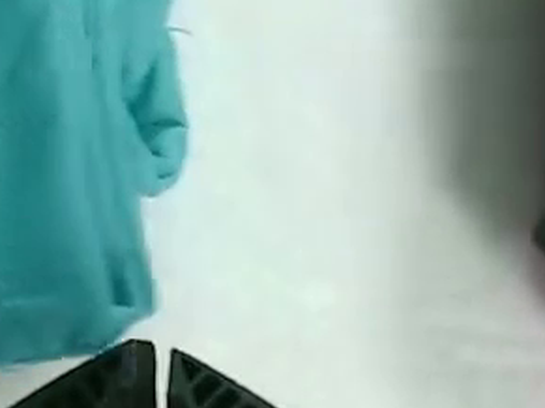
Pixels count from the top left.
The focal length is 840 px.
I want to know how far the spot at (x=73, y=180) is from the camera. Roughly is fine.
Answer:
14cm.
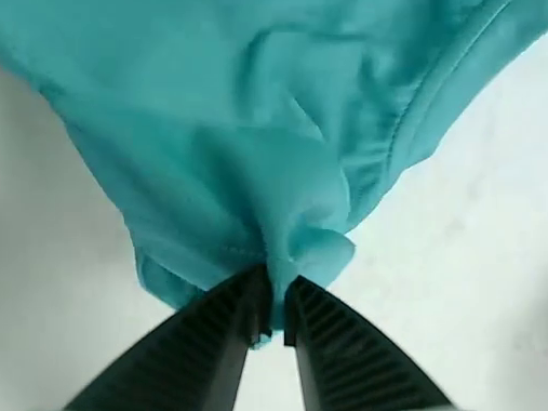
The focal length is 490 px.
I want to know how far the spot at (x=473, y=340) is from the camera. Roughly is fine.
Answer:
24cm.
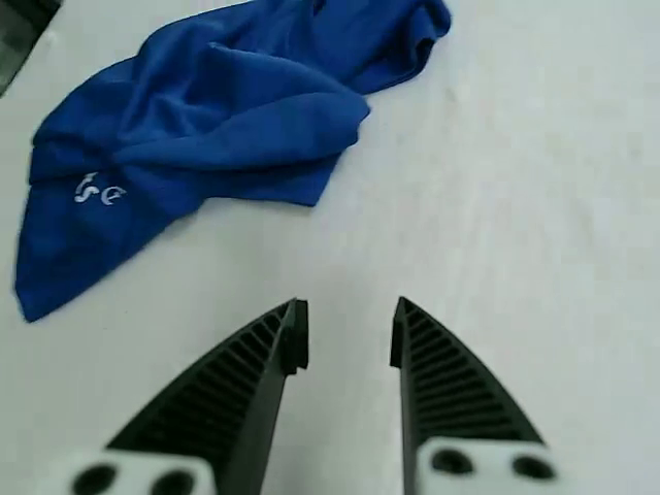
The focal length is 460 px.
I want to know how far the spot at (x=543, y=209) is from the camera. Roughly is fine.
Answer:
20cm.
